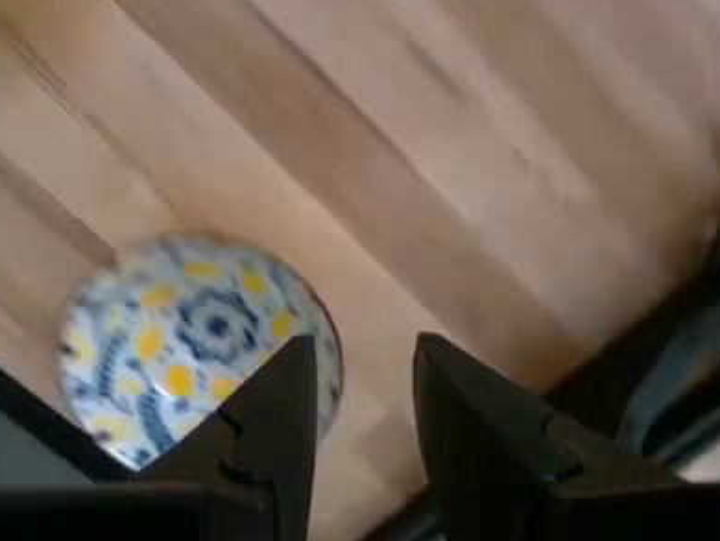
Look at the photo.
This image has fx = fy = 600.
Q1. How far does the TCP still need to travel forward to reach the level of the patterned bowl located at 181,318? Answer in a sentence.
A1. Moving straight along its axis, the tool tip reaches the level of the patterned bowl located at 181,318 after 14.2 centimetres.

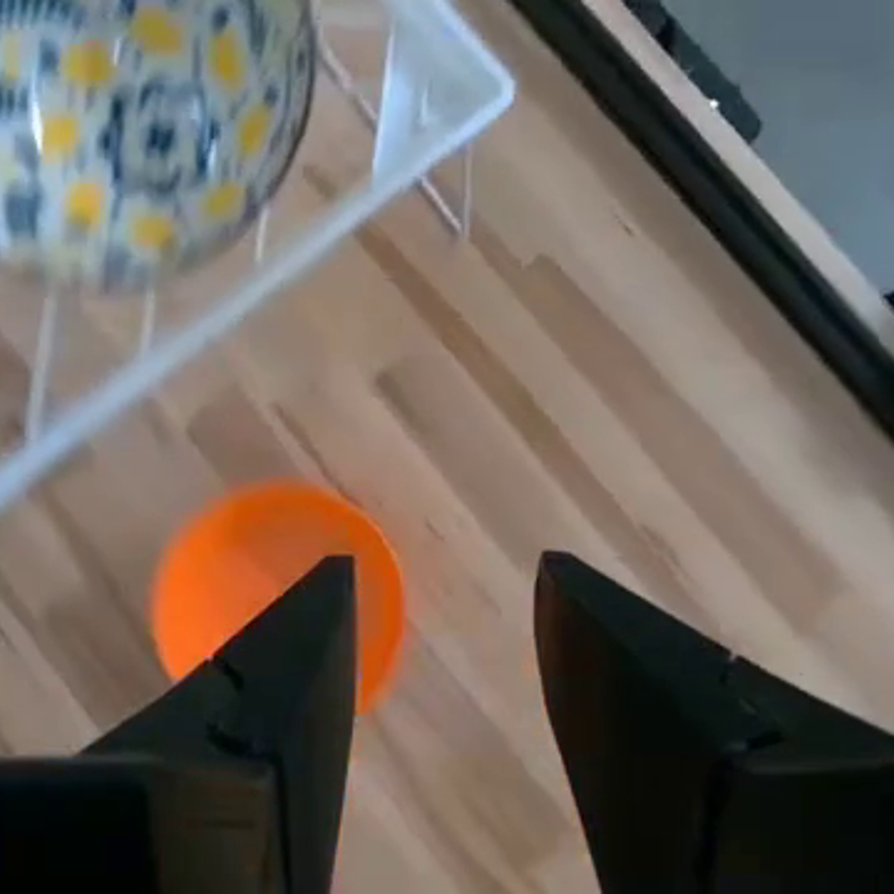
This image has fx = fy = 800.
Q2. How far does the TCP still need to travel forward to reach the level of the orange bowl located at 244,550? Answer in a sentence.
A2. Moving straight along its axis, the tool tip reaches the level of the orange bowl located at 244,550 after 27.0 centimetres.

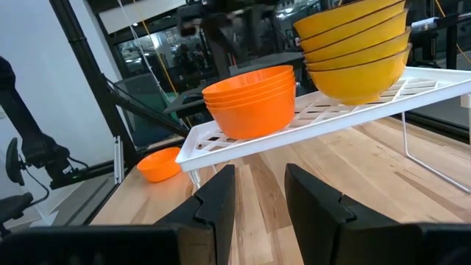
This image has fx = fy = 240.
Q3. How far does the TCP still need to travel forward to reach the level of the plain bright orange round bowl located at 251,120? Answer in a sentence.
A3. Moving straight along its axis, the tool tip reaches the level of the plain bright orange round bowl located at 251,120 after 16.4 centimetres.

